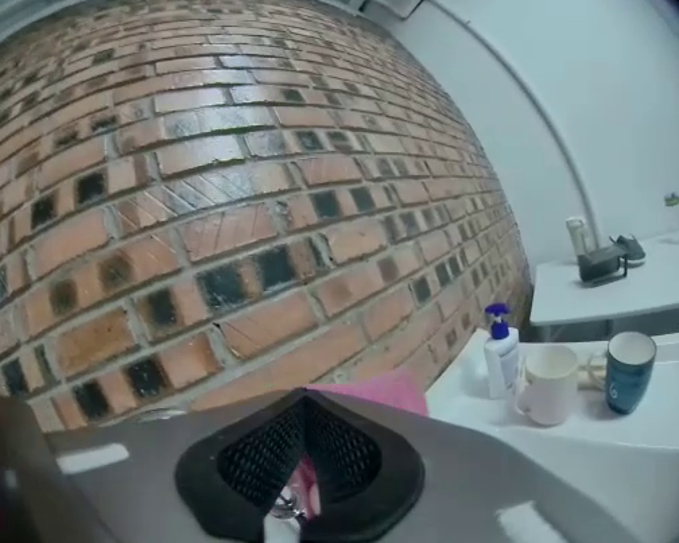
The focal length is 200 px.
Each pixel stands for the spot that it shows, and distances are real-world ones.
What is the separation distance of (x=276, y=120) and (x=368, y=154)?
0.177 m

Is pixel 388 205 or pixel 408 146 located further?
pixel 408 146

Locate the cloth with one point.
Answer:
(368, 391)

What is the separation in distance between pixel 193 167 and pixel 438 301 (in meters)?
0.459

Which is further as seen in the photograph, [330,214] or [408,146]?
[408,146]

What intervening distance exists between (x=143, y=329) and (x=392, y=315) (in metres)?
0.331

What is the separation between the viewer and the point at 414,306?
34.8 centimetres

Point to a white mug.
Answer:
(547,386)

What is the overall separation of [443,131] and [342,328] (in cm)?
78.1

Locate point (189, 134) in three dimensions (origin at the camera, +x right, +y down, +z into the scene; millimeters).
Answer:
(-194, -195, 207)

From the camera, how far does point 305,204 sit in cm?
27.5

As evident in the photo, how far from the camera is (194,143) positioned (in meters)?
0.209

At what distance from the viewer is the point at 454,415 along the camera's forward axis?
11.02 inches

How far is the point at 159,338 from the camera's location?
0.499 feet

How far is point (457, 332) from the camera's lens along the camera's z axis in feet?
1.347

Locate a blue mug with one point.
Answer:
(631,371)

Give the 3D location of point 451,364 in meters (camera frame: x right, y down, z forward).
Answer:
(0.237, 0.184, 0.375)

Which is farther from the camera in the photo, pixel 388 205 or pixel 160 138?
pixel 388 205

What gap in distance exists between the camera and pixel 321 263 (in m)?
0.269

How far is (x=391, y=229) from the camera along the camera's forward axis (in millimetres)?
355

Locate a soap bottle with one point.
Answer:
[497,350]
